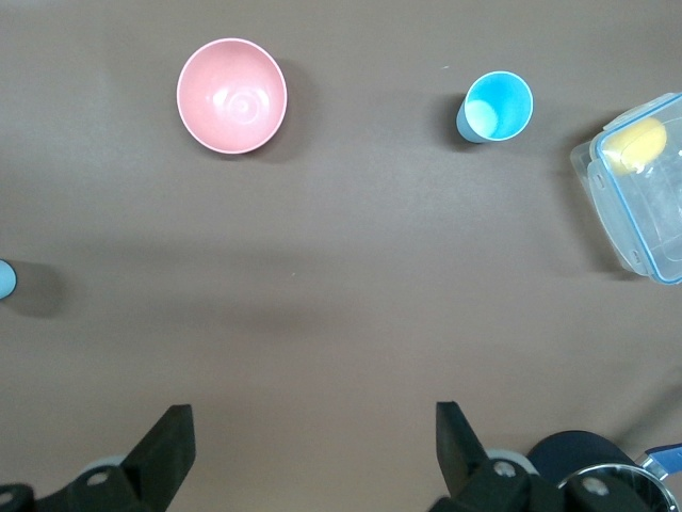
Q1. Estimate how far from the lens the blue cup at (496, 111) is.
A1. 20.6 in.

Q2. Can you tell whether the blue cup at (496, 111) is broader than 4.6 in?
A2. No.

